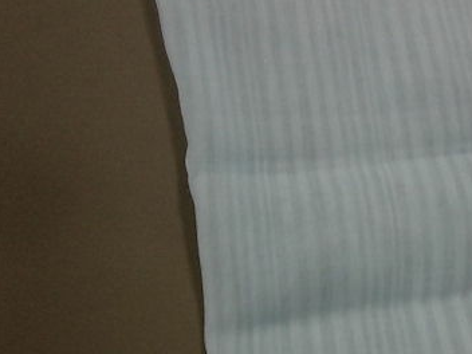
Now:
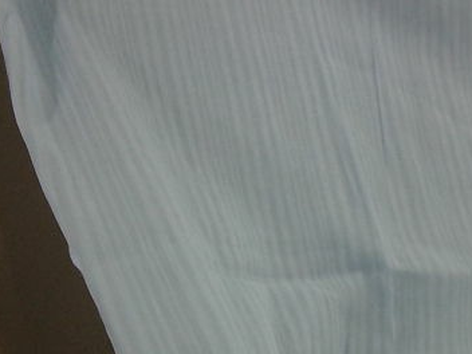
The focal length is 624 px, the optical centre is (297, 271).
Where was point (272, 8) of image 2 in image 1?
out of view
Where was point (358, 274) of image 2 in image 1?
out of view
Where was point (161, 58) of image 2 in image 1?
out of view
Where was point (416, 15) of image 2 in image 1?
out of view
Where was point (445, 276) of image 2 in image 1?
out of view
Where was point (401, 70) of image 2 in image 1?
out of view
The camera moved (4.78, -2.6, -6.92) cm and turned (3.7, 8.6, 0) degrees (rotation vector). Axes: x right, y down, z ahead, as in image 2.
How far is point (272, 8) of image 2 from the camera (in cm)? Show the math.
In image 1: out of view, so can't triangulate
Depth ≈ 28.6 cm
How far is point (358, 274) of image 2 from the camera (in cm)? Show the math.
In image 1: out of view, so can't triangulate
Depth ≈ 26.4 cm
